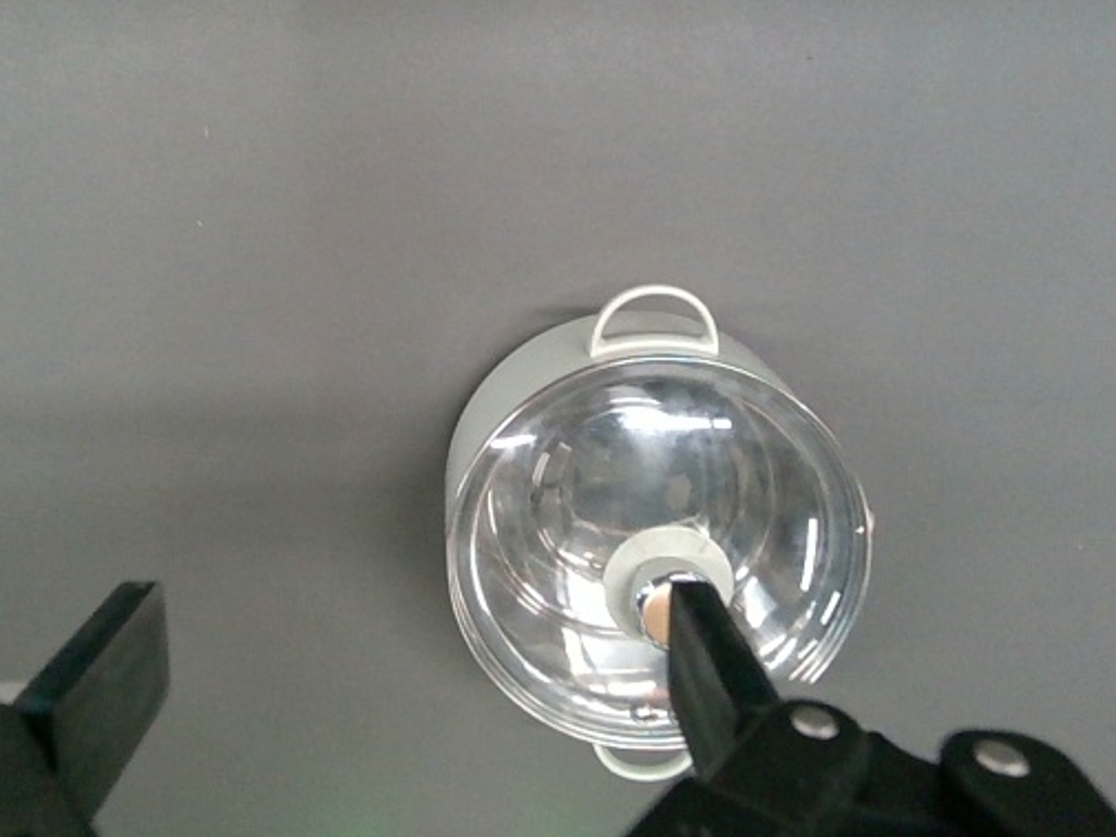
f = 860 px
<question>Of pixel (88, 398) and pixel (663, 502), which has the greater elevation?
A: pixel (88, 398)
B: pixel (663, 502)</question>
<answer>B</answer>
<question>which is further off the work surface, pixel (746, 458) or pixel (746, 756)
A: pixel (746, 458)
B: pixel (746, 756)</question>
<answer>B</answer>
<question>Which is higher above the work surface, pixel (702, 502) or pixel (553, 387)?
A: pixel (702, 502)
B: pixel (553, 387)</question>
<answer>B</answer>
